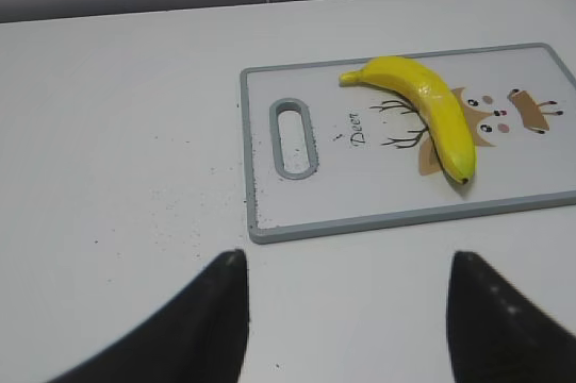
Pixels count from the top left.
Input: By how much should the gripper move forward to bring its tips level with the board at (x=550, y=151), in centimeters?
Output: 36.9 centimeters along the approach axis.
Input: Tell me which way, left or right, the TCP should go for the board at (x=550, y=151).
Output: Should be right.
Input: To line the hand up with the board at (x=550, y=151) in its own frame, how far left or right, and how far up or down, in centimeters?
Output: It's 19.7 centimeters right and 10.4 centimeters down in the gripper's frame.
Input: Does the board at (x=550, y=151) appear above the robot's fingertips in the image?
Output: Yes.
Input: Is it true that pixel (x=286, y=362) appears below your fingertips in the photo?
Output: Yes.
